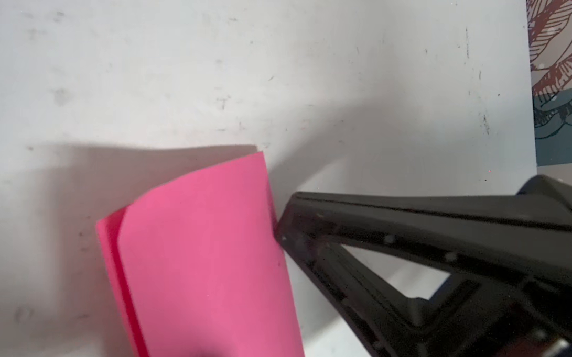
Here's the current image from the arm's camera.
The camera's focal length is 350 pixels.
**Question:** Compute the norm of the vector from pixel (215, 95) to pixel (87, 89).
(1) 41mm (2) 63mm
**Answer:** (1) 41mm

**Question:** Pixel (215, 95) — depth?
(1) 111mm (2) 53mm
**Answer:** (1) 111mm

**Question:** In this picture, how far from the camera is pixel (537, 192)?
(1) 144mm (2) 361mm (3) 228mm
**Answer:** (1) 144mm

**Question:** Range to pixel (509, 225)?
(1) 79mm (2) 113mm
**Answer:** (2) 113mm

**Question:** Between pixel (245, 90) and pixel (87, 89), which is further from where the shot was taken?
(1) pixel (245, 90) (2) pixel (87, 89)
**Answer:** (1) pixel (245, 90)

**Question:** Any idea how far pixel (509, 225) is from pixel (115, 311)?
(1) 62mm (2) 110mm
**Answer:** (2) 110mm

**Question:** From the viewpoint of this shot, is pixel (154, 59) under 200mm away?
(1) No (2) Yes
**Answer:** (2) Yes

